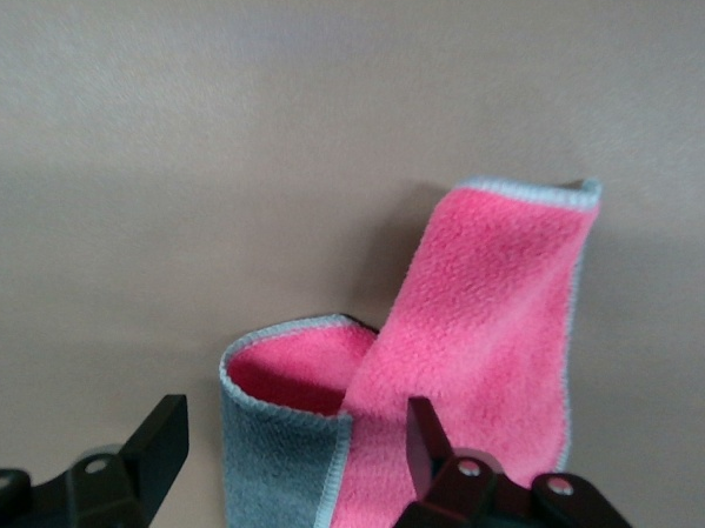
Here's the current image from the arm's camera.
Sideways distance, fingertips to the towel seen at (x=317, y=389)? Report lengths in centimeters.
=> Right 0.5 cm
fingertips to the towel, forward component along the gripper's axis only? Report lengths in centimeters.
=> 2.0 cm
